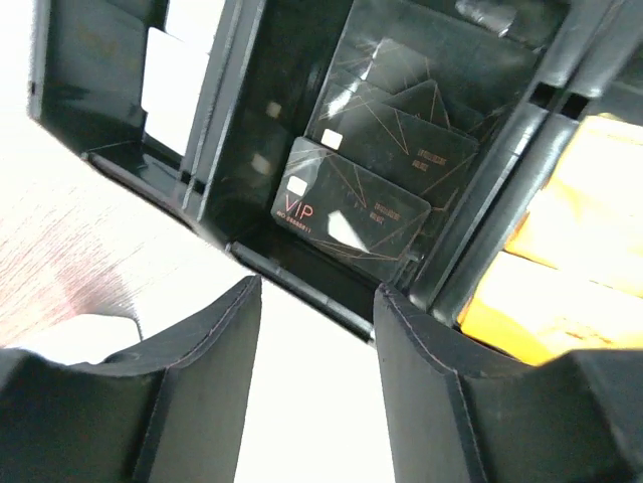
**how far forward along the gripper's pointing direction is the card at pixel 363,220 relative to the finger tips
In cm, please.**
The card at pixel 363,220 is 7.0 centimetres ahead.

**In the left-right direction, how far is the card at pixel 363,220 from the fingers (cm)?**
I'd say 2.5 centimetres to the right.

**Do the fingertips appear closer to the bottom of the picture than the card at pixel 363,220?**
Yes.

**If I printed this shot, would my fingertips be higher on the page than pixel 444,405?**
Yes.

